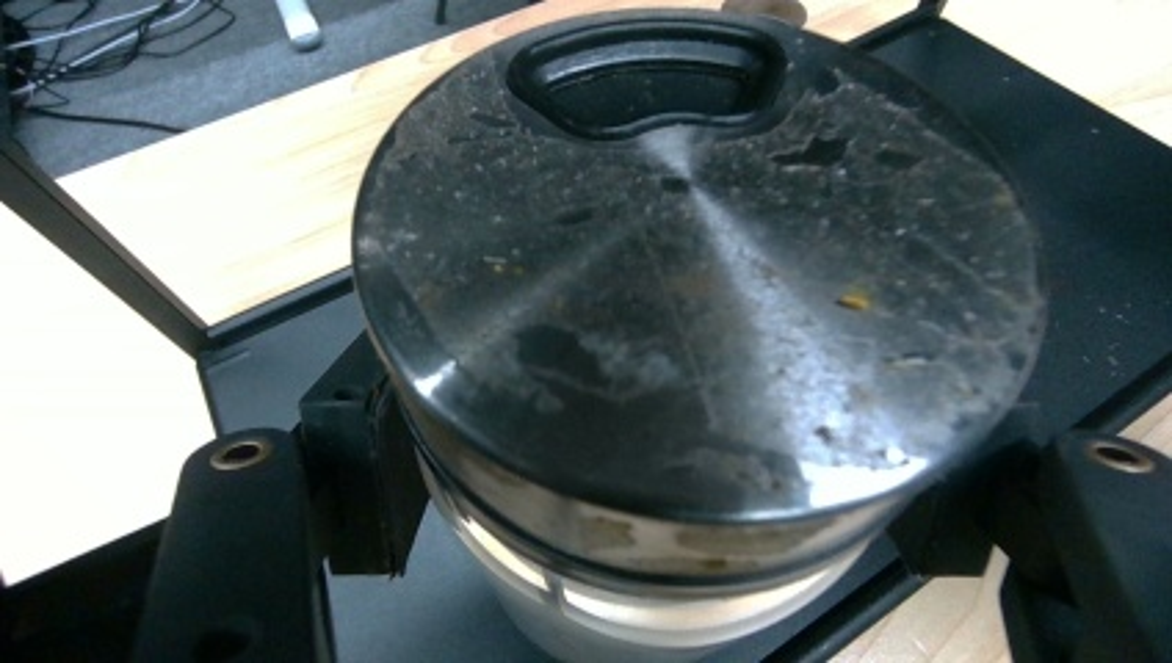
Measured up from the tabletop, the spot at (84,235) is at seventy-seven millimetres.
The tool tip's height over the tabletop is ninety-five millimetres.
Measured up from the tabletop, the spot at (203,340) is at eighteen millimetres.
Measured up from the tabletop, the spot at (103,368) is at zero millimetres.
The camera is one hundred ninety-four millimetres above the tabletop.
